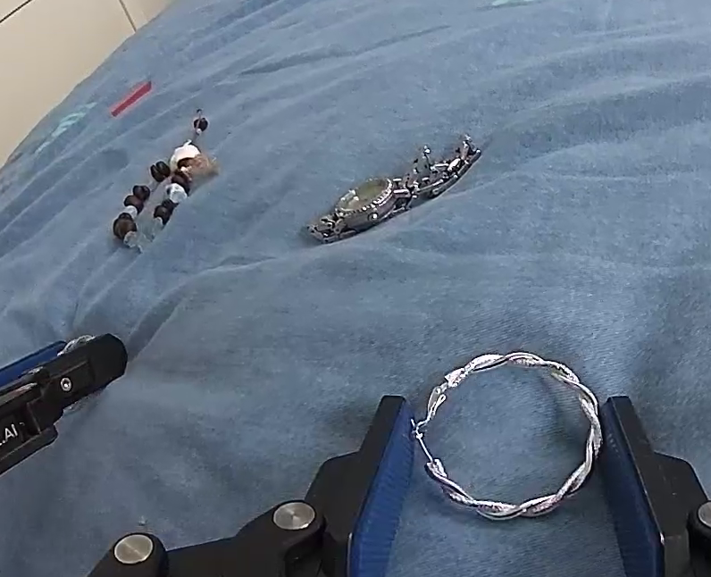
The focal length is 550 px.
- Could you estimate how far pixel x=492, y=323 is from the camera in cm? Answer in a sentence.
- From where the picture was taken, pixel x=492, y=323 is about 13.4 cm away.
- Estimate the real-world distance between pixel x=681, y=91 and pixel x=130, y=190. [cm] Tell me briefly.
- The straight-line distance between pixel x=681, y=91 and pixel x=130, y=190 is 28.3 cm.
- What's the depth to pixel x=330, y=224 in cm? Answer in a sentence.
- From the look of it, pixel x=330, y=224 is 19.5 cm from the camera.
